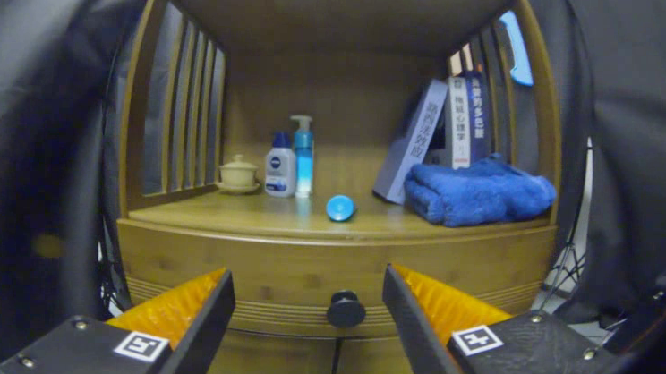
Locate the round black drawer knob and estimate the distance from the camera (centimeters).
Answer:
(346,310), 26.0 centimeters

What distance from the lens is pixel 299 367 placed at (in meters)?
0.303

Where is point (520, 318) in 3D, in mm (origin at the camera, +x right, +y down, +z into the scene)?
(67, 55, 78)

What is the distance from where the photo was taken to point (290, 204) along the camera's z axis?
0.472 metres

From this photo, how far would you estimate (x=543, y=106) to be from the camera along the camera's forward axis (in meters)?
0.305

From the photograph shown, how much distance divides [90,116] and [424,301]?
83.9 centimetres

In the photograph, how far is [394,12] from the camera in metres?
0.417

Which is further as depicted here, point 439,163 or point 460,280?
point 439,163

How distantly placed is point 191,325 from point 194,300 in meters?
0.023

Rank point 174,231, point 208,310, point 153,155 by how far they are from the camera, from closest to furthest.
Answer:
point 208,310
point 174,231
point 153,155

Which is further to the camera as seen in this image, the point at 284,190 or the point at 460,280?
the point at 284,190

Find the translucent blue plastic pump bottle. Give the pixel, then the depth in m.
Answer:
(303, 157), 0.588 m

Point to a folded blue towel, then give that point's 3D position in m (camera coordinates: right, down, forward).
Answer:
(477, 191), at (0.165, 0.010, 0.306)

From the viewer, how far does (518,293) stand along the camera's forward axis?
302 mm

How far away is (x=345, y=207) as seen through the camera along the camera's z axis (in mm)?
348

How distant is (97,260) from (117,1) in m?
0.839

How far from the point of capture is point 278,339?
0.973ft

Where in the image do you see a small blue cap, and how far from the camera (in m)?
(340, 207), 0.347 m

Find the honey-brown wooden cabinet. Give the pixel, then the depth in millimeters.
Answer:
[338, 258], 289 millimeters

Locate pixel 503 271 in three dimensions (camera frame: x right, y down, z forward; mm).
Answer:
(206, 121, 297)

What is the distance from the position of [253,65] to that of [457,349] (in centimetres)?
72.4

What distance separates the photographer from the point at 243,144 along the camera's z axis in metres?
0.654

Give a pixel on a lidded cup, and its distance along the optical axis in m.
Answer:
(237, 174), 0.554 m
